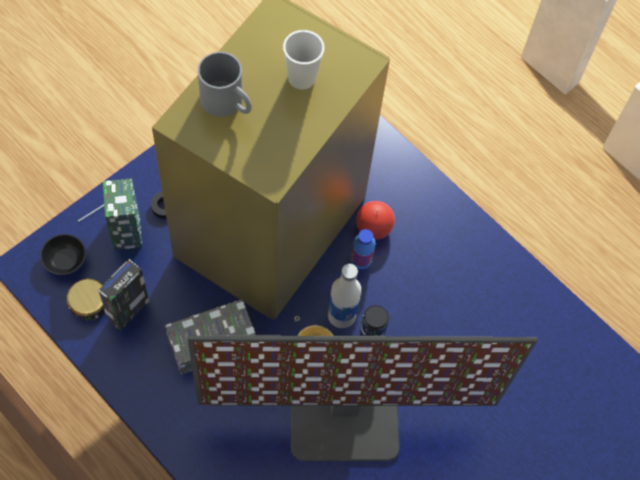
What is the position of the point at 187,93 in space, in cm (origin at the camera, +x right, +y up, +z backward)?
(-23.6, 26.1, -198.8)

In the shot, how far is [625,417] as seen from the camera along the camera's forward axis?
7.629 ft

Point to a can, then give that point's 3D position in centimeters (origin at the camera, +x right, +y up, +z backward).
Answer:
[374,321], at (11.0, -16.4, -224.8)

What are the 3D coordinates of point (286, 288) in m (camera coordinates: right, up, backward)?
(-0.070, -0.101, -2.320)

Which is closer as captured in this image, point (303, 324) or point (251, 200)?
point (251, 200)

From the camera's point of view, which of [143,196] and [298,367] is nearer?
[298,367]

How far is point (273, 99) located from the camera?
6.533ft

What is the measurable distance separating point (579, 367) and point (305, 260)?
62.5cm

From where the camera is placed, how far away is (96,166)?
132.53 inches

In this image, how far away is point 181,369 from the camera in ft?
7.520

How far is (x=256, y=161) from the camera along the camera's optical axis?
1.934m

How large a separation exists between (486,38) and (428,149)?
18.63 inches

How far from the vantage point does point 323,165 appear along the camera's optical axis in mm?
2034

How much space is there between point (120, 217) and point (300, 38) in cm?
59.7

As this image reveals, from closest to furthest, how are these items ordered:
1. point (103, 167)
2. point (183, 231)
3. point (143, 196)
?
point (183, 231), point (143, 196), point (103, 167)

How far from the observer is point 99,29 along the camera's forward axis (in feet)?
11.760

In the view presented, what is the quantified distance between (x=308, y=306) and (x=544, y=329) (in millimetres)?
511

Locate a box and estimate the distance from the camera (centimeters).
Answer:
(122, 214), 229.7 centimeters

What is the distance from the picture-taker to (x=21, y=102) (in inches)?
135.88
